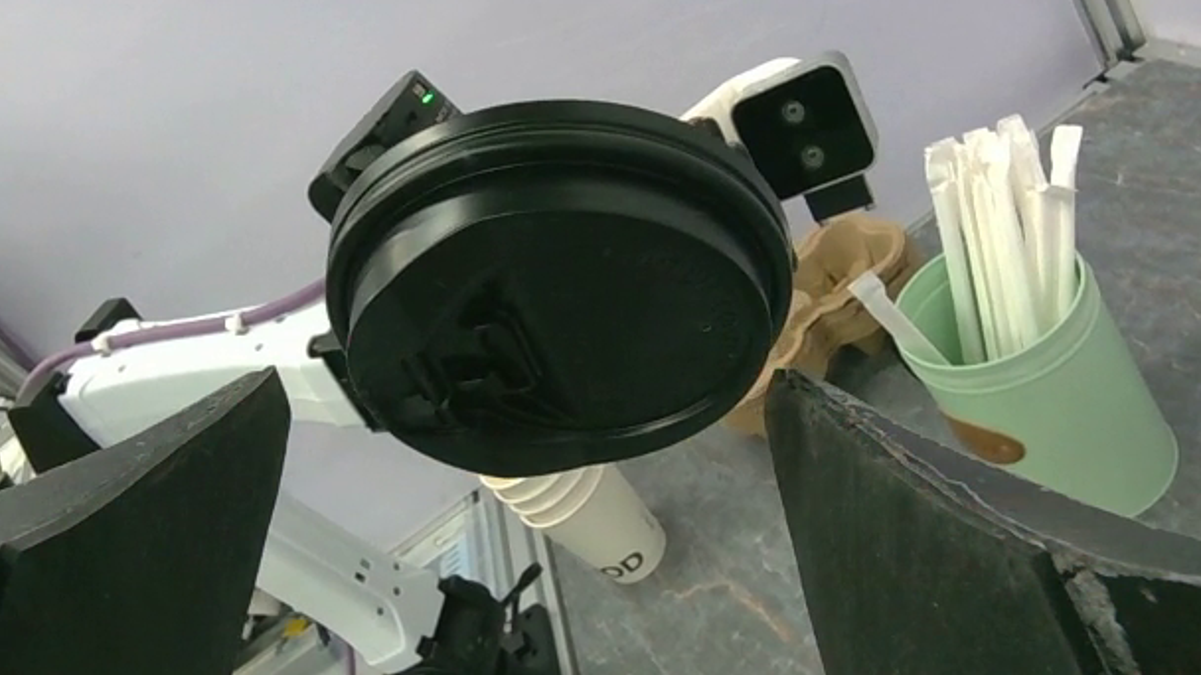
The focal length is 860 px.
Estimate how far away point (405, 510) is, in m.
0.965
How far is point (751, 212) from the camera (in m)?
0.144
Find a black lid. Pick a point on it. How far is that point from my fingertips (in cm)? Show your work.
Where the fingertips would meet: pixel (524, 387), depth ≈ 15.0 cm
Black lid: pixel (563, 257), depth ≈ 14.1 cm
Forward = object depth − fingertip depth = 14.1 − 15.0 = -0.9 cm
Right of the fingertips ≈ 0.7 cm
Down from the fingertips ≈ -2.2 cm
Total distance = √(forward² + right² + down²) = √((-0.9)² + 0.7² + (-2.2)²) = 2.5 cm
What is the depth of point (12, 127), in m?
0.727
